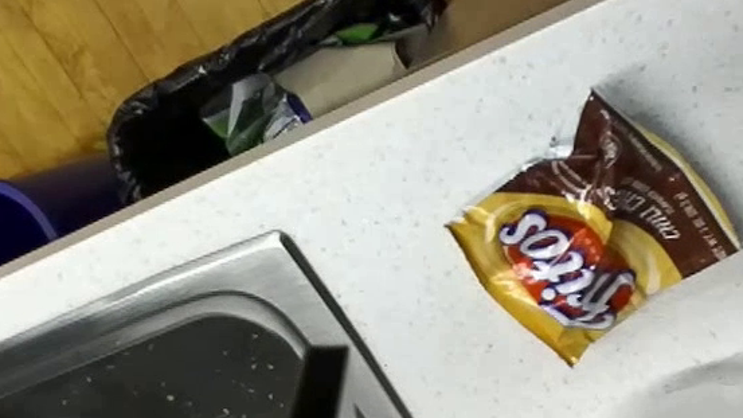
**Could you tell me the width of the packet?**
approx. 12.2 cm

